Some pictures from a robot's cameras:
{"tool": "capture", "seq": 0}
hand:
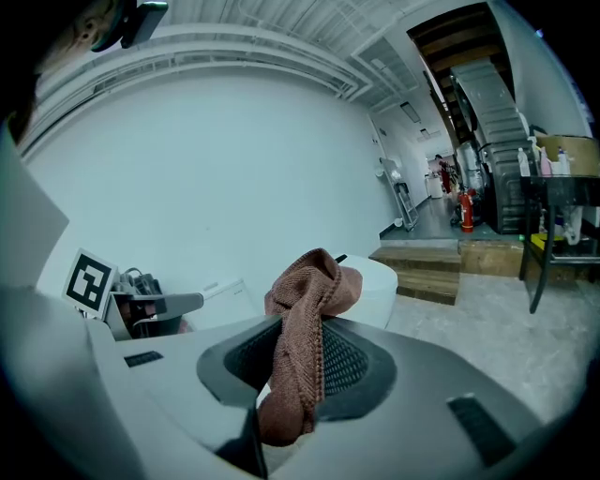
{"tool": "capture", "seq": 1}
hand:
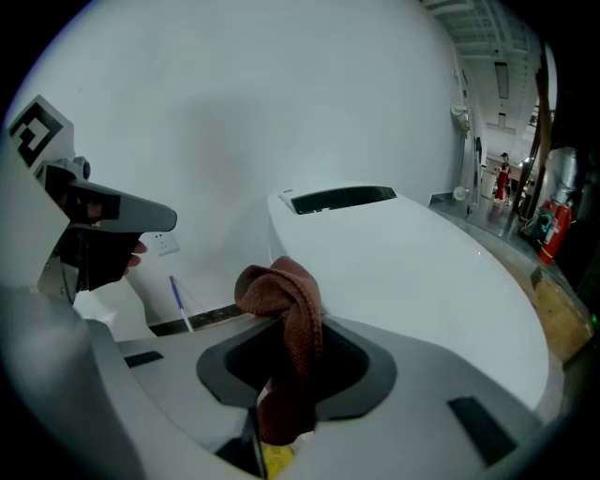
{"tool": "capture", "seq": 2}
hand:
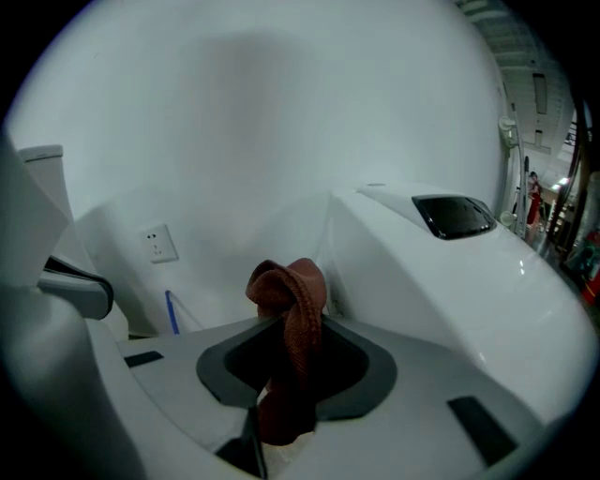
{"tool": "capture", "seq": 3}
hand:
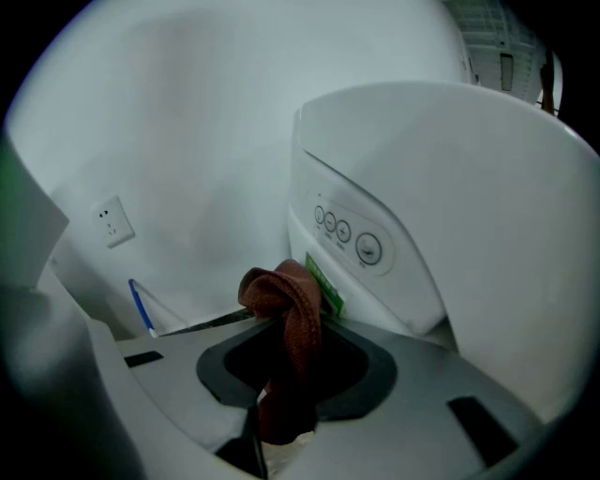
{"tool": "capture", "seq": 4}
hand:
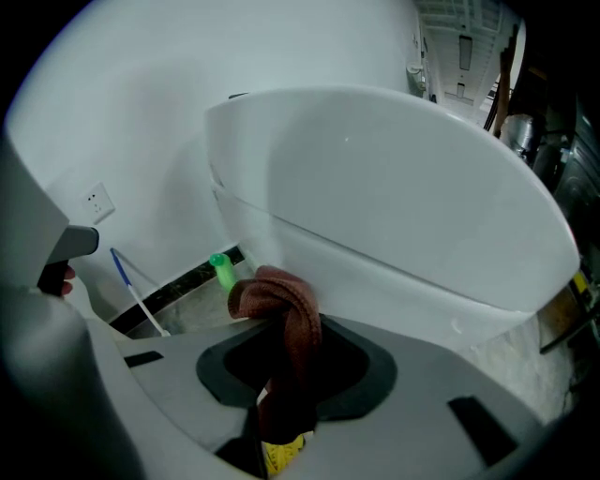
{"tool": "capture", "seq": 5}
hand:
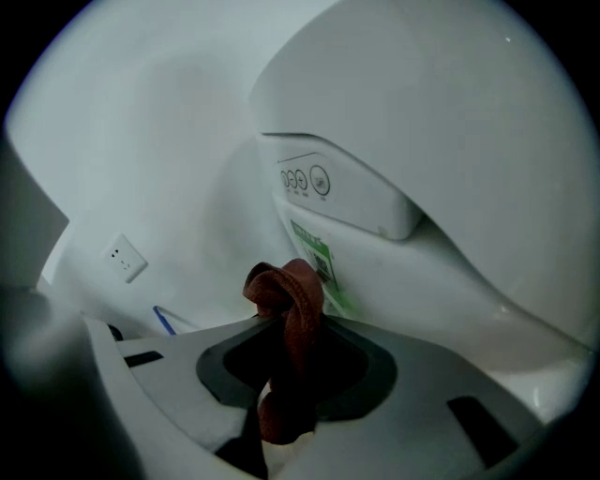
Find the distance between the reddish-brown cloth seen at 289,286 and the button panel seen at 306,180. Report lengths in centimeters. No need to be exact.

7 cm

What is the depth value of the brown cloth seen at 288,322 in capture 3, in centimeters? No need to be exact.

9 cm

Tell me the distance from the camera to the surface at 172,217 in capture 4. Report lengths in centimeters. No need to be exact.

33 cm

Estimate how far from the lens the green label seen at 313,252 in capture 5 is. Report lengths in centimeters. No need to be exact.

13 cm

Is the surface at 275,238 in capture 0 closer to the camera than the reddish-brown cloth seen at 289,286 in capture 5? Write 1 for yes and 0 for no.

0

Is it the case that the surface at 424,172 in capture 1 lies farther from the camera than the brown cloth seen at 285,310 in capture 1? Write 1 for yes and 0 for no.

1

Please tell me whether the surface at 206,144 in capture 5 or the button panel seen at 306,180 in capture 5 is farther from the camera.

the surface at 206,144 in capture 5

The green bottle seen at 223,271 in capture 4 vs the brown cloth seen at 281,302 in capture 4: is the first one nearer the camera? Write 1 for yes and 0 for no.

0

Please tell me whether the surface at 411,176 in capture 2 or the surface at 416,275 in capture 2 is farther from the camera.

the surface at 411,176 in capture 2

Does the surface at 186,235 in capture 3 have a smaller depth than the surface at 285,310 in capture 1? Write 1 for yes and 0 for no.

0

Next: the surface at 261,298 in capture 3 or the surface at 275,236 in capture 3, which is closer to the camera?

the surface at 261,298 in capture 3

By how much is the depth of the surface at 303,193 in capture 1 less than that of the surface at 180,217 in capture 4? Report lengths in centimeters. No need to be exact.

8 cm

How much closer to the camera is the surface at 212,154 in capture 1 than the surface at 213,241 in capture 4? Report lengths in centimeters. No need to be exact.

15 cm

